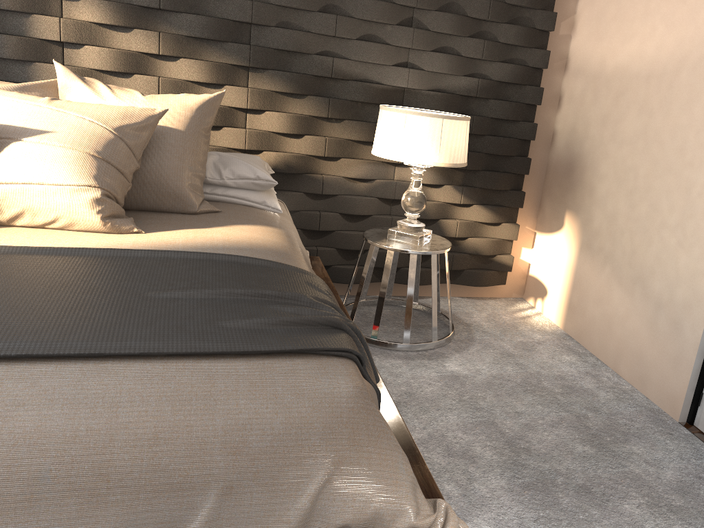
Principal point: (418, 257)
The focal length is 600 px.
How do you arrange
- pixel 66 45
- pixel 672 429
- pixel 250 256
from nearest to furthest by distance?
1. pixel 250 256
2. pixel 672 429
3. pixel 66 45

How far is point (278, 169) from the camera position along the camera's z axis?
310 cm

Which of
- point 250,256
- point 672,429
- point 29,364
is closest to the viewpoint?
point 29,364

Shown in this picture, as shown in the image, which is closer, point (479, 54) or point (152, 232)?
point (152, 232)

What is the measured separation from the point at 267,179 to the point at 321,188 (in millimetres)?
574

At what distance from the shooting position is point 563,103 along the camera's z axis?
3510mm

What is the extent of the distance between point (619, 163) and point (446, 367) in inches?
51.9

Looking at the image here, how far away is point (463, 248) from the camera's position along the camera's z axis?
3586mm

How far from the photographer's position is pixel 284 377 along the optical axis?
4.27 ft

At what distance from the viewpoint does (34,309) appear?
133 cm

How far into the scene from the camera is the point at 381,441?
1.27 meters

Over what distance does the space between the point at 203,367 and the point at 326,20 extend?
2.19 meters

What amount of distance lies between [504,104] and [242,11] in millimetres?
1441

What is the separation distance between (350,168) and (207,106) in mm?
919

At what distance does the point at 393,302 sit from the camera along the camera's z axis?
344 cm

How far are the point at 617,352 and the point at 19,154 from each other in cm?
257

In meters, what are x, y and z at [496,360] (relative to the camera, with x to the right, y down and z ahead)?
(0.37, 0.49, 2.90)

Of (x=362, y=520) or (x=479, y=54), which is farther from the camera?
(x=479, y=54)

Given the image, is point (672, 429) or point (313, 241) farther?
point (313, 241)

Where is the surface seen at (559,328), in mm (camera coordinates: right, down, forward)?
(804, 400, 3442)

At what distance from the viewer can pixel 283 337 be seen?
55.6 inches

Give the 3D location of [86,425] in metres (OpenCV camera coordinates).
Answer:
(-0.60, 0.30, 1.09)

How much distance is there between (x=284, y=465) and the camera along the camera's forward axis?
1165mm
